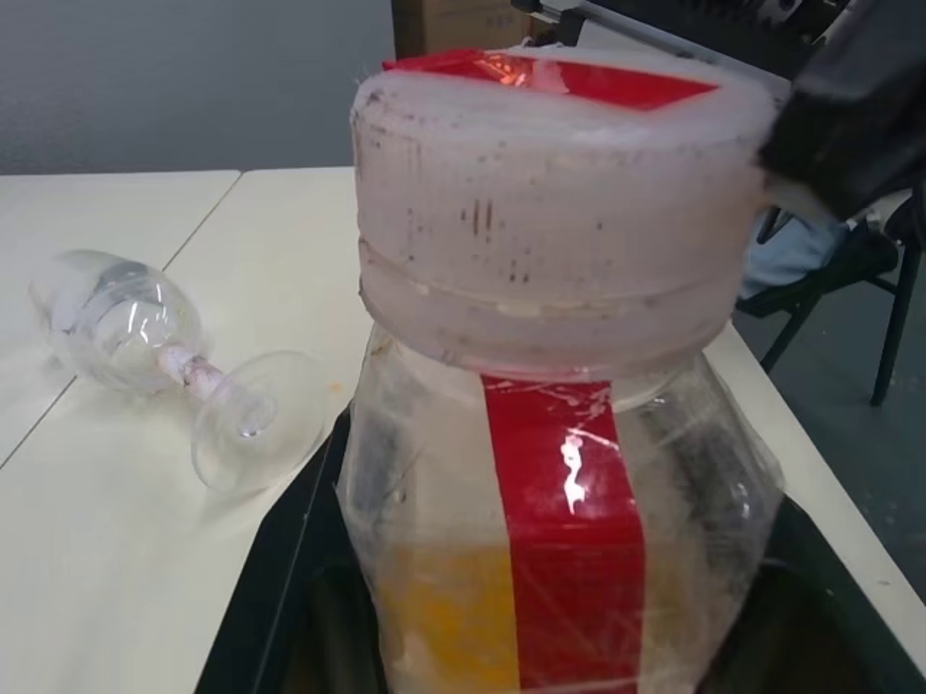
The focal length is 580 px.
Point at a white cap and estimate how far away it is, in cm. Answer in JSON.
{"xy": [510, 259], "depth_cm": 5.3}
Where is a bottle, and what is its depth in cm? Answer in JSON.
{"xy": [560, 246], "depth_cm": 5.2}
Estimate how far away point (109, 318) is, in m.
0.28
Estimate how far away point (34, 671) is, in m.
0.20
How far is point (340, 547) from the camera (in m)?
0.06
